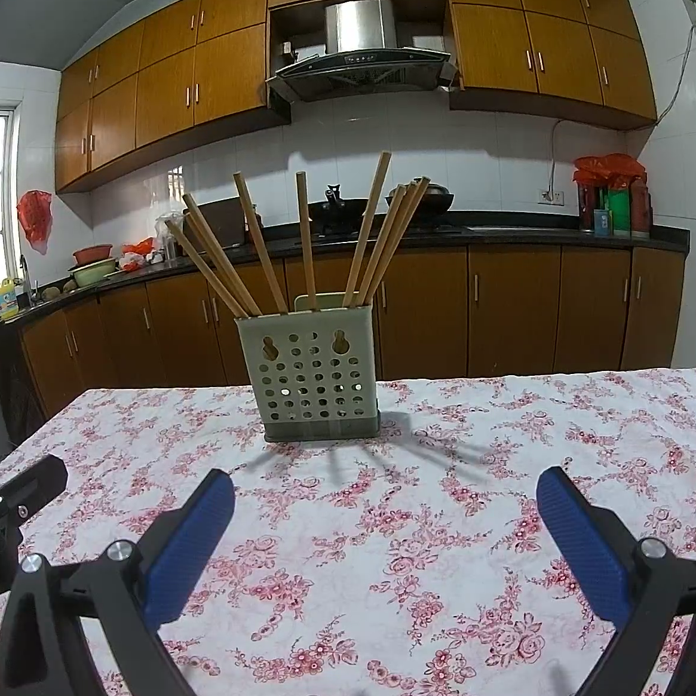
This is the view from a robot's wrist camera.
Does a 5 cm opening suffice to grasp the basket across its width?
No.

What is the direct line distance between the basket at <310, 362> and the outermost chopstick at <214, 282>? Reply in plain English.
About 12.2 cm, straight-line.

